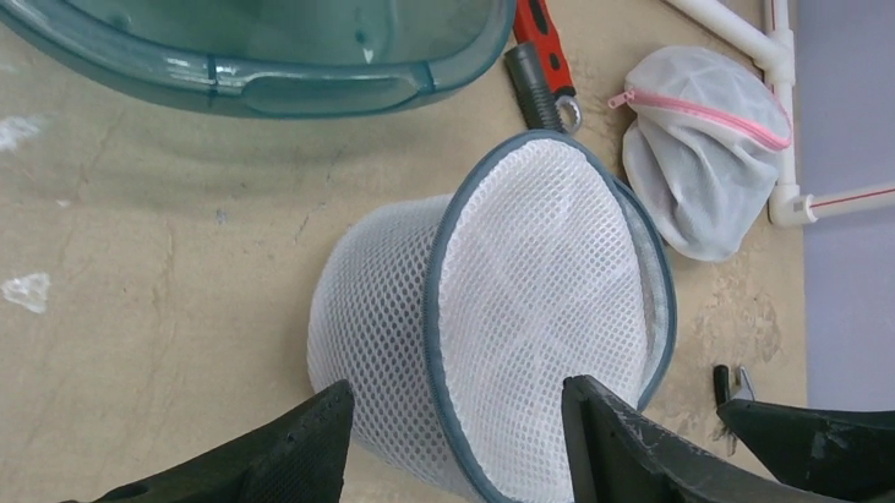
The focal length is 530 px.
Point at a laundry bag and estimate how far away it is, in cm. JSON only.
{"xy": [495, 288], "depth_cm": 20.8}
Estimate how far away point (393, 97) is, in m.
0.255
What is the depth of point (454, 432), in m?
0.175
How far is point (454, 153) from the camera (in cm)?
36.6
